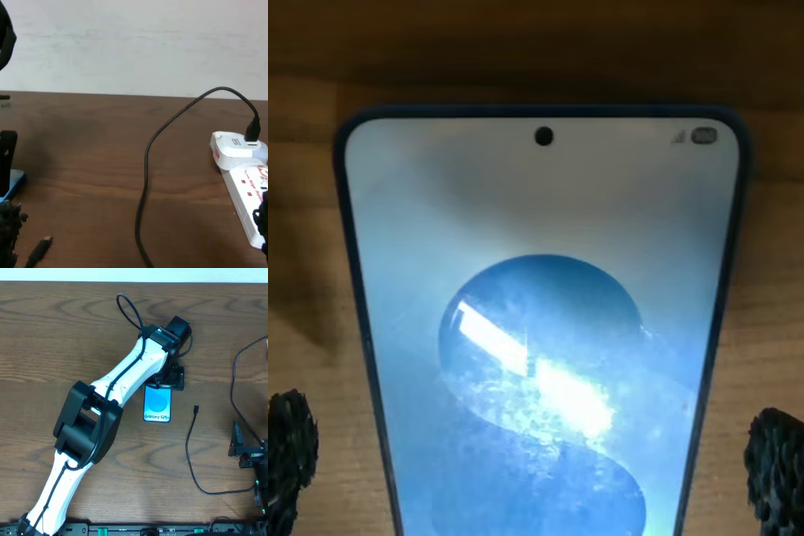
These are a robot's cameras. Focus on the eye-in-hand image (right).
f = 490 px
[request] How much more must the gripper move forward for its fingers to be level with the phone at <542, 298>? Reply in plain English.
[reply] Measured along the approach axis, the fingertips are short of the phone at <542, 298> by 1.4 centimeters.
